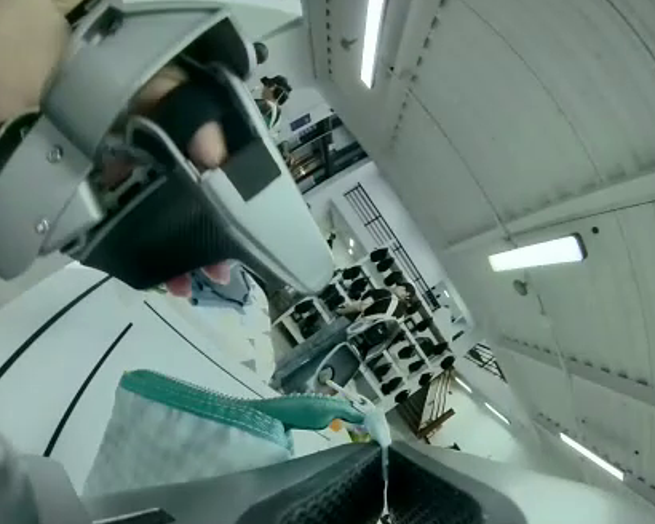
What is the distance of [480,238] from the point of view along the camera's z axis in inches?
99.36

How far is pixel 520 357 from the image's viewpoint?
8.907 feet

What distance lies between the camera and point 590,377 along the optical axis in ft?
4.67

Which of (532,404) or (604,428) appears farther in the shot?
(532,404)

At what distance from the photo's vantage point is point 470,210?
2.73 meters

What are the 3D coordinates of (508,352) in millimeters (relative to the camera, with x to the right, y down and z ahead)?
(2907, 1356, 2985)

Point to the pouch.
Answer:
[181, 443]

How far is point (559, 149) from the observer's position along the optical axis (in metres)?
1.26

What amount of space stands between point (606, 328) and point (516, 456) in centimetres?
343.3

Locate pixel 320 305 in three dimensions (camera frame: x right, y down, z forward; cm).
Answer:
(-10.6, 57.4, 321.8)

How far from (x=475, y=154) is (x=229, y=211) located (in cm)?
280.5

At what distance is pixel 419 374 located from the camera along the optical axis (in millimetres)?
2938

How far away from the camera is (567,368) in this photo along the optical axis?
1775 millimetres

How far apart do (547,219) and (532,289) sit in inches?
46.89

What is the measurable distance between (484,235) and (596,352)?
184.0 centimetres

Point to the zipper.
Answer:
(277, 416)

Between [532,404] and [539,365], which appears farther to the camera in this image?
[532,404]

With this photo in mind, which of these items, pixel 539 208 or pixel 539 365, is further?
pixel 539 365

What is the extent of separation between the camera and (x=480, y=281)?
3317 millimetres
